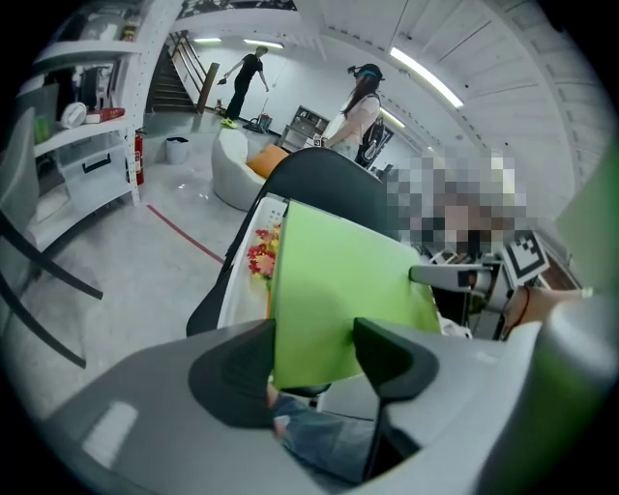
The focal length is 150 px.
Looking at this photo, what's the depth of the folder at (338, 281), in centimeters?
approximately 11 cm
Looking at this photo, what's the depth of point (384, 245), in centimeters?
approximately 15 cm
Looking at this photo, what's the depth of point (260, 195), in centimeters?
approximately 38 cm
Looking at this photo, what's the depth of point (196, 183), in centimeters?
approximately 109 cm
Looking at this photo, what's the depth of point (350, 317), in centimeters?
approximately 11 cm
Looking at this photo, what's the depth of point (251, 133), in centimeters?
approximately 264 cm
